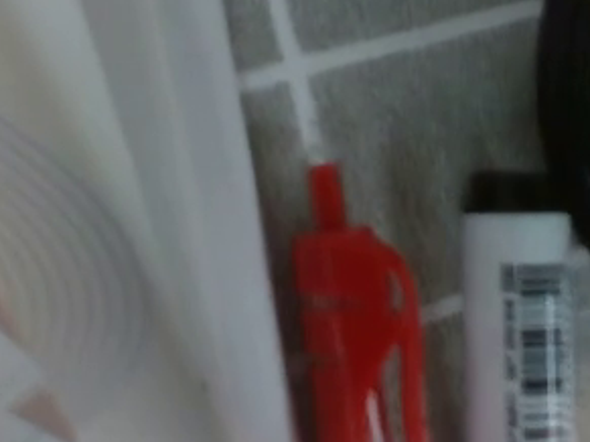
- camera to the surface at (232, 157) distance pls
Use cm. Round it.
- around 16 cm
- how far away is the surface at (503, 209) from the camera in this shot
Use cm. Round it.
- around 18 cm
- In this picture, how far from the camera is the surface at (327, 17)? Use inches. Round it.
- around 7 in
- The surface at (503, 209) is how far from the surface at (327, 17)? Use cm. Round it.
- around 4 cm
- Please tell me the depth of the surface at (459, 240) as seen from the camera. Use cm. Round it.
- around 19 cm
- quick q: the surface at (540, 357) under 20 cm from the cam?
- yep
